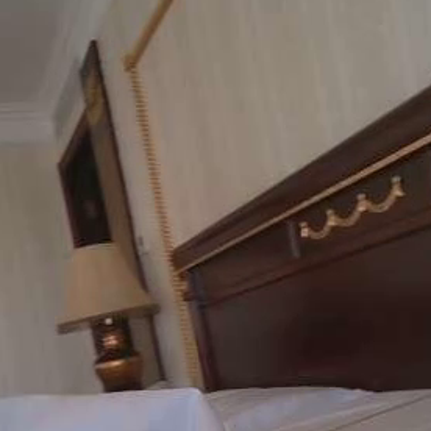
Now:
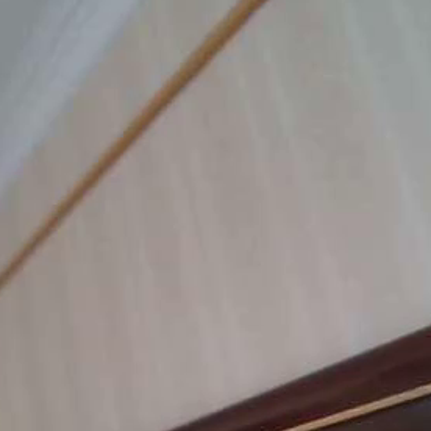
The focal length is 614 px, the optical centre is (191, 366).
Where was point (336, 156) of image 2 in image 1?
out of view
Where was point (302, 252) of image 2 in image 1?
out of view
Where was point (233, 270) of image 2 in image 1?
out of view
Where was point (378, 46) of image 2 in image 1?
out of view
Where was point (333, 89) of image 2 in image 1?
out of view
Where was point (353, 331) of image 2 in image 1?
out of view
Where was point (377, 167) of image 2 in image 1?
out of view
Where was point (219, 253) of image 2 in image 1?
out of view
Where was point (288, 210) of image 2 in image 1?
out of view
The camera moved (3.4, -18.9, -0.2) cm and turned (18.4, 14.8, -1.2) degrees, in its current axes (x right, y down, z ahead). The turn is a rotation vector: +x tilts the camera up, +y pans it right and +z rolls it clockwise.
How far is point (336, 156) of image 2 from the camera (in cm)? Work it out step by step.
Same point in image 1: out of view, so can't triangulate
Depth by eye ≈ 109.8 cm
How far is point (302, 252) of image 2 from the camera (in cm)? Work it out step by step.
Same point in image 1: out of view, so can't triangulate
Depth by eye ≈ 117.1 cm
